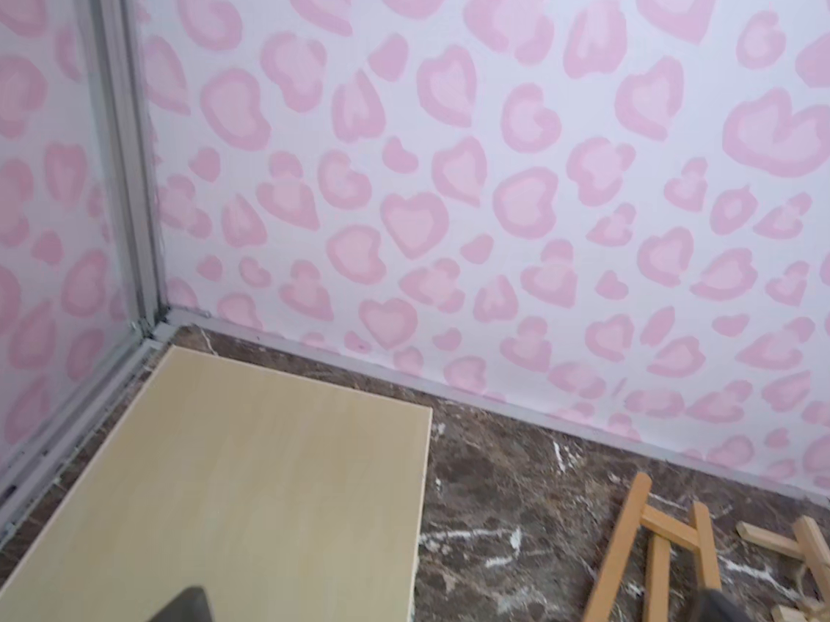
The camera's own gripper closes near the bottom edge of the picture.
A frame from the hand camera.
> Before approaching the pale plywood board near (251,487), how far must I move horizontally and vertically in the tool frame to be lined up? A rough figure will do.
The sideways and vertical offset from the gripper's axis to the pale plywood board near (251,487) is 18 centimeters to the left and 24 centimeters down.
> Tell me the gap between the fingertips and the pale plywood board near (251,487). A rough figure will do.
About 42 centimeters from the pale plywood board near (251,487).
